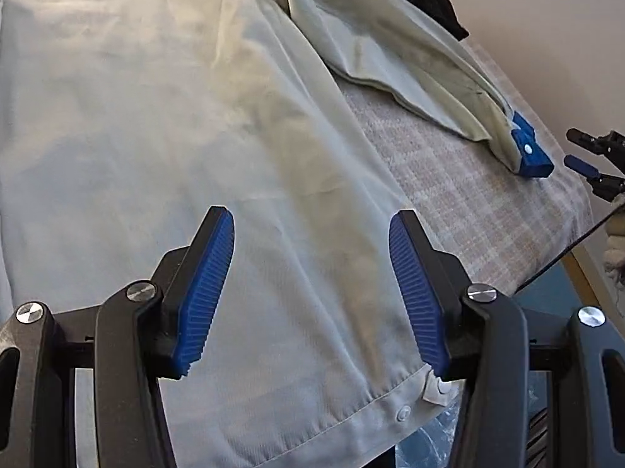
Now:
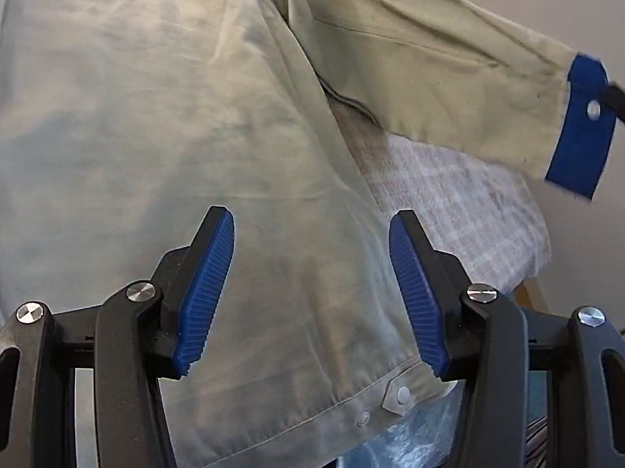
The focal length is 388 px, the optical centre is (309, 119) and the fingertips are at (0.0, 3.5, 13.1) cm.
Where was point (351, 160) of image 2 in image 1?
[370, 146]
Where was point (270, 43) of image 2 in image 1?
[271, 38]
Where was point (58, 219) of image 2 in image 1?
[72, 244]
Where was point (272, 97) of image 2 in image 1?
[278, 92]
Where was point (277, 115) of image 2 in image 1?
[285, 110]
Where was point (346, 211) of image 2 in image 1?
[368, 200]
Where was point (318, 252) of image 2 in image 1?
[342, 246]
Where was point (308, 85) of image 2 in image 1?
[315, 74]
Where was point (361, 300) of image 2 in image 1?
[391, 291]
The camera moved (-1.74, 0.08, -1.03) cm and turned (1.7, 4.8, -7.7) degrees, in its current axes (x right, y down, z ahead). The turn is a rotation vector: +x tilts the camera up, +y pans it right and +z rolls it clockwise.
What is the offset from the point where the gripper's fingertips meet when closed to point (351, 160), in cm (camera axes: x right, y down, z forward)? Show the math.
In image 1: (370, 146)
Lens distortion: small
Corrected for the turn = (370, 146) rotated by (-1.7, -4.8, 7.7) degrees = (332, 163)
Disparity in x = 332 − 351 = -19 px
Pixels from centre = 332 − 309 = 23 px
Depth = (focal length × move right − pixels from centre × move ahead) / disparity = (388 × (-1.74) − 23 × (-1.03)) / (-19) = (-675.12 − (-23.69)) / (-19) = -651.43 / (-19) = 34.3 cm
Right of the camera = (x − centre x) × depth / focal length = (351 − 309) × 34.3 / 388 = 3.7 cm
Down from the camera = (y − centre y) × depth / focal length = (160 − 119) × 34.3 / 388 = 3.6 cm
From the fingertips = (right, down, depth) − fingertips = (3.7, 3.6, 34.3) − (0.0, 3.5, 13.1) = (3.7, 0.1, 21.2) cm
Is that point where the fingertips would close? no
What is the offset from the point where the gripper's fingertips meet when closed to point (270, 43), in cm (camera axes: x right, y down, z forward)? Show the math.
In image 1: (271, 38)
Lens distortion: small
Corrected for the turn = (271, 38) rotated by (-1.7, -4.8, 7.7) degrees = (249, 43)
Disparity in x = 249 − 270 = -21 px
Pixels from centre = 249 − 309 = -60 px
Depth = (focal length × move right − pixels from centre × move ahead) / disparity = (388 × (-1.74) − (-60) × (-1.03)) / (-21) = (-675.12 − 61.8) / (-21) = -736.92 / (-21) = 35.1 cm
Right of the camera = (x − centre x) × depth / focal length = (270 − 309) × 35.1 / 388 = -3.5 cm
Down from the camera = (y − centre y) × depth / focal length = (43 − 119) × 35.1 / 388 = -6.9 cm
From the fingertips = (right, down, depth) − fingertips = (-3.5, -6.9, 35.1) − (0.0, 3.5, 13.1) = (-3.5, -10.4, 22.0) cm
Is that point where the fingertips would close? no
